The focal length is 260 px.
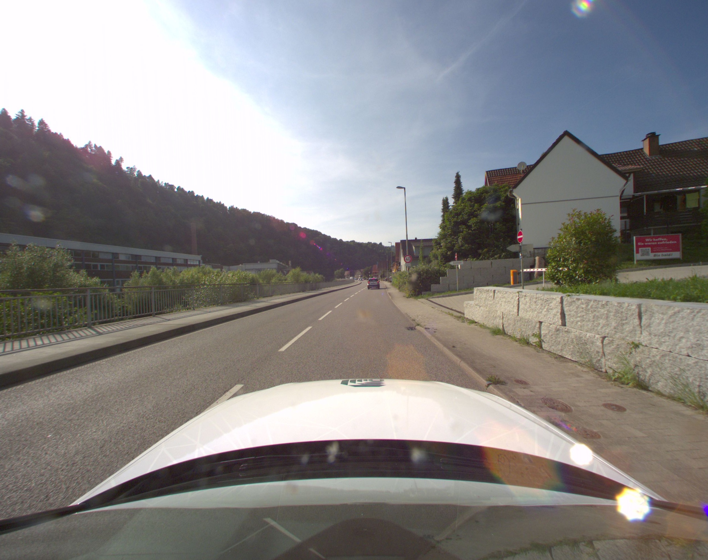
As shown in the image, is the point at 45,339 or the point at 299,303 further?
the point at 299,303

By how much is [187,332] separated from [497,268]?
17.4m

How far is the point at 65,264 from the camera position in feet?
95.7

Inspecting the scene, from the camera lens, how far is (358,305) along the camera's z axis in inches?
625

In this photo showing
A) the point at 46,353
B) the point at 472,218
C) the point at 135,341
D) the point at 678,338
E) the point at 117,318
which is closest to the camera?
the point at 678,338

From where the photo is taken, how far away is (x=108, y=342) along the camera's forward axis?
6027 millimetres

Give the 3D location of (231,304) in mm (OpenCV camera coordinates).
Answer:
(-7469, 1525, 15506)

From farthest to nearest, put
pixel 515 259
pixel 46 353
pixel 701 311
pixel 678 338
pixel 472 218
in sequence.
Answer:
1. pixel 472 218
2. pixel 515 259
3. pixel 46 353
4. pixel 678 338
5. pixel 701 311

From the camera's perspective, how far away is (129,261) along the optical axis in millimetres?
63186

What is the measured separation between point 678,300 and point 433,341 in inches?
153

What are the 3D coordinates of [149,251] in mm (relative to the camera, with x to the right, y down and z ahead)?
(-54357, -6819, 68781)

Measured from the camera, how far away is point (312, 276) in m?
38.5

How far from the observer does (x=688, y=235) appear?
54.3 feet

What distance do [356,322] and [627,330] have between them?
6994 mm

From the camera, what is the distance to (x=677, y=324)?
285 cm

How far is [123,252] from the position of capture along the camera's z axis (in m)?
61.4

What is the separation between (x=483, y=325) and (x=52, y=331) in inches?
507

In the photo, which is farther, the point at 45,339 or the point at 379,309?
the point at 379,309

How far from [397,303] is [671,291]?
1249 centimetres

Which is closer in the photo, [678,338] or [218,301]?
[678,338]

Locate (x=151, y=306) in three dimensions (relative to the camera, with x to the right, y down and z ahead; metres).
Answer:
(-8.24, 1.10, 10.53)

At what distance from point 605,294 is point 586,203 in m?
17.8

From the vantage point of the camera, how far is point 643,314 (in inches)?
126
